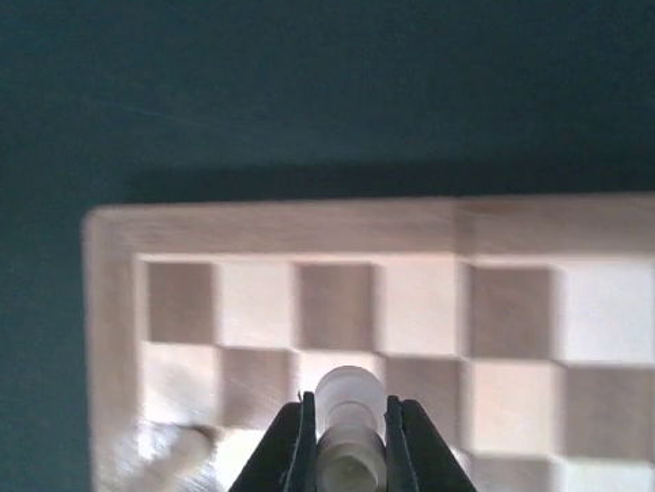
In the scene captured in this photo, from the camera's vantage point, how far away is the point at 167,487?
0.637 feet

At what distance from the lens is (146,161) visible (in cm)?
22.8

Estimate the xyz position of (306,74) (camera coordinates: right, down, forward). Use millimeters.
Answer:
(-8, -68, 209)

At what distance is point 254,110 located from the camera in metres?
0.215

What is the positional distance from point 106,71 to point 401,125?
132mm

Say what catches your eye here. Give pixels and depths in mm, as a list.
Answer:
- single pale chessman (349, 466): 82 mm

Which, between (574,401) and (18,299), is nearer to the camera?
(574,401)

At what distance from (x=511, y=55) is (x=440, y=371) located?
0.115 m

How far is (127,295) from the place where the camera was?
0.204m

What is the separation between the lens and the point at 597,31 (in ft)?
0.598

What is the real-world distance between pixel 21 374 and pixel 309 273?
15.9 centimetres

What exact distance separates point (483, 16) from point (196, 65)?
115 mm

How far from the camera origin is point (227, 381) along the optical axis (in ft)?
0.640

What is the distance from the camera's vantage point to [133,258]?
203mm

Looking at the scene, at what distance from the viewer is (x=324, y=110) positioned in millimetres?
208

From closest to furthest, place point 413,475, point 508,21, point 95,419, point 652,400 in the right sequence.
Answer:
point 413,475 → point 652,400 → point 508,21 → point 95,419

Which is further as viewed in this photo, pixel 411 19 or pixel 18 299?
pixel 18 299

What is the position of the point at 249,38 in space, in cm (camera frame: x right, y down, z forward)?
(-3.1, -8.4, 21.4)
